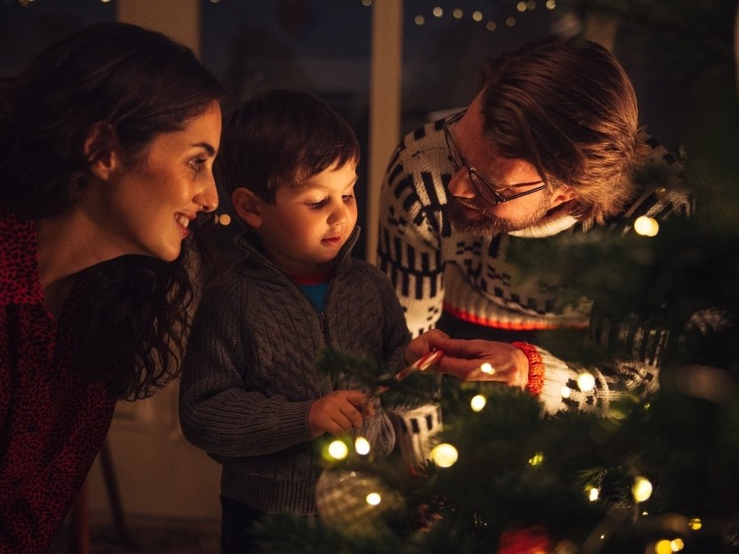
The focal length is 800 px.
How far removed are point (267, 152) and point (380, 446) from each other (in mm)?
458

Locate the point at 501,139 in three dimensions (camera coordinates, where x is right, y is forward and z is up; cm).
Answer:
(20, 121, 21)

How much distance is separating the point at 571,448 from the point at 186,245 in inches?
34.0

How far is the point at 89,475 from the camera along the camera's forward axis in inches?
98.8

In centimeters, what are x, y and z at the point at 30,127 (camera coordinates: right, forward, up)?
(-43, 102, 19)

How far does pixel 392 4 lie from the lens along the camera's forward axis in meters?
2.18

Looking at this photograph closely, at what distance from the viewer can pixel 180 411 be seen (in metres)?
1.12

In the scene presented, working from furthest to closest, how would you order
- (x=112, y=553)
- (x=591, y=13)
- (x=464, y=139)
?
(x=112, y=553), (x=464, y=139), (x=591, y=13)

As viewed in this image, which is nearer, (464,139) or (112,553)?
(464,139)

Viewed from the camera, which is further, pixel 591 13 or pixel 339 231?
pixel 339 231

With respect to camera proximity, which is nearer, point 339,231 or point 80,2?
point 339,231

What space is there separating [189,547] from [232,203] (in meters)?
1.47

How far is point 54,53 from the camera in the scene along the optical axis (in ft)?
3.40

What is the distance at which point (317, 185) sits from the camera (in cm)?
112

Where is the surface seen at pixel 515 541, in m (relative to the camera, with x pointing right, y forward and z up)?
(0.10, 0.57, -0.19)

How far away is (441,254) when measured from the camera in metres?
1.46

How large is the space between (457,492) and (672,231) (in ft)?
0.79

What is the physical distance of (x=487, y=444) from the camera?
0.57 m

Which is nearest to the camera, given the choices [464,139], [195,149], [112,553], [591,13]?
[591,13]

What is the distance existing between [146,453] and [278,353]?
149 cm

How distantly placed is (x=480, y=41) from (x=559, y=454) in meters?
1.83

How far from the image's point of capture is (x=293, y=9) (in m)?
2.29

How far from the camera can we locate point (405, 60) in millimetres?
2232
